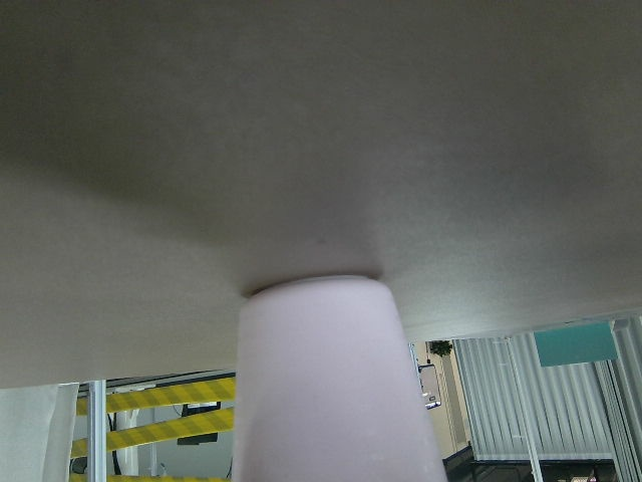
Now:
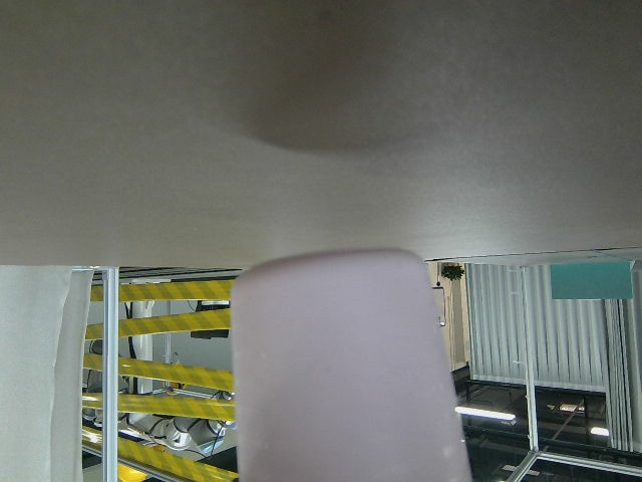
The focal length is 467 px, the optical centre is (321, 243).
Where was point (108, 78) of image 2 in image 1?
[179, 275]
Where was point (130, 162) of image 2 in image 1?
[169, 309]
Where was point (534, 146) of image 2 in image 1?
[473, 270]
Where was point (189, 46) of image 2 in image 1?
[237, 259]
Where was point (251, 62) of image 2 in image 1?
[273, 260]
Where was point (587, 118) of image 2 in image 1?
[503, 256]
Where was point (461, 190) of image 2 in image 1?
[428, 297]
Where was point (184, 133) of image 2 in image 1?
[217, 292]
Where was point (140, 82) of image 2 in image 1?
[199, 274]
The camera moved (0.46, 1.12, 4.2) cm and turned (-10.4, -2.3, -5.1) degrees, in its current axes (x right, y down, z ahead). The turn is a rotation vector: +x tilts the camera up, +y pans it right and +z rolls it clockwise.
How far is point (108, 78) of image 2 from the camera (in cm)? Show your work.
Match in image 1: (179, 275)
Lens distortion: small
Corrected for the turn = (179, 275) rotated by (10.4, 2.3, 5.1) degrees = (200, 178)
Shift in y = 178 - 78 = 100 px
Pixels from centre = 178 - 243 = -65 px
Depth = (focal length × move down - pixels from centre × move ahead) / shift = (467 × 1.12 - (-65) × 4.2) / 100 = (523.04 - (-273)) / 100 = 796.04 / 100 = 8.0 cm
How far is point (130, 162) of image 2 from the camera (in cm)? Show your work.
Match in image 1: (169, 309)
Lens distortion: small
Corrected for the turn = (169, 309) rotated by (10.4, 2.3, 5.1) degrees = (189, 211)
Shift in x = 189 - 130 = 59 px
Pixels from centre = 189 - 321 = -132 px
Depth = (focal length × move right - pixels from centre × move ahead) / shift = (467 × 0.46 - (-132) × 4.2) / 59 = (214.82 - (-554.4)) / 59 = 769.22 / 59 = 13.0 cm
